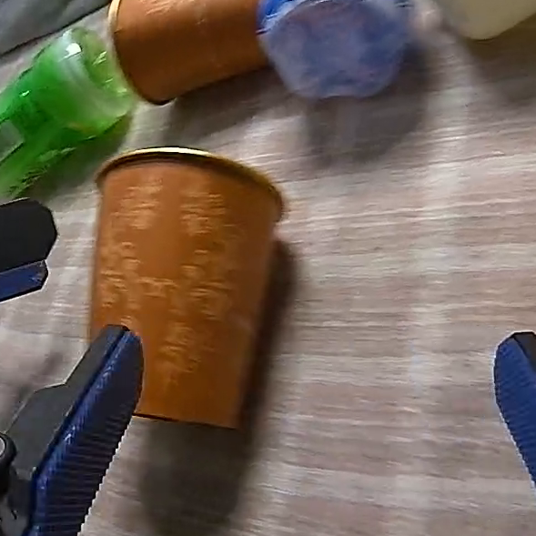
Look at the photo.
[request] Hey, how wide's the cup at (186, 220)? (Unit: cm)
[reply] 5.9
[request] Give the depth of the cup at (186, 220) relative to the camera. (Unit: cm)
[reply] 17.4
